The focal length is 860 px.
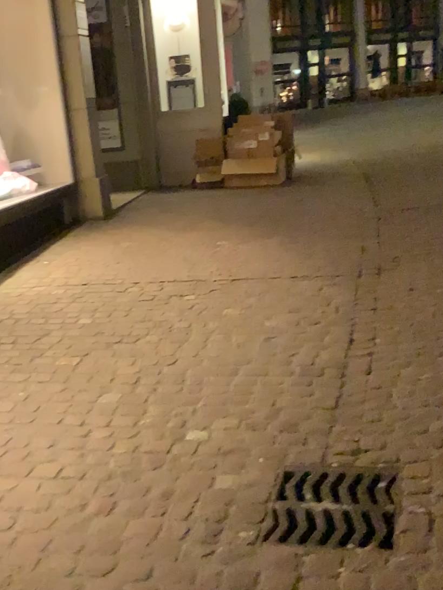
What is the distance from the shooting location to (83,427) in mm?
3234

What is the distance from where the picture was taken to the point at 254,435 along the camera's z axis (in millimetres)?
3088

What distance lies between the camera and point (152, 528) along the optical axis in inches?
99.1

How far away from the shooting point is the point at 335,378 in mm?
3542

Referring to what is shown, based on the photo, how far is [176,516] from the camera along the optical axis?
2578 millimetres

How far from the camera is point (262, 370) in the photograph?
145 inches

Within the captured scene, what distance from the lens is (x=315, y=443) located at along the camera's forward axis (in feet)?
9.85

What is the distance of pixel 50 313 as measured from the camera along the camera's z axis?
4.71m
